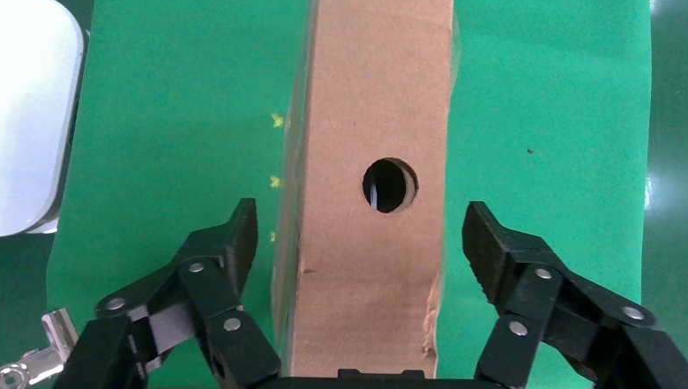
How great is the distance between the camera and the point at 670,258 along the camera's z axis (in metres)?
0.429

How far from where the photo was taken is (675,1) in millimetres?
450

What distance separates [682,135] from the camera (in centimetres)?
44.2

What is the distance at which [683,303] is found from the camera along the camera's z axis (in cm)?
42.7

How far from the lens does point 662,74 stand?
0.443m

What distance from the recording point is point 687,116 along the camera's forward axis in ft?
1.458
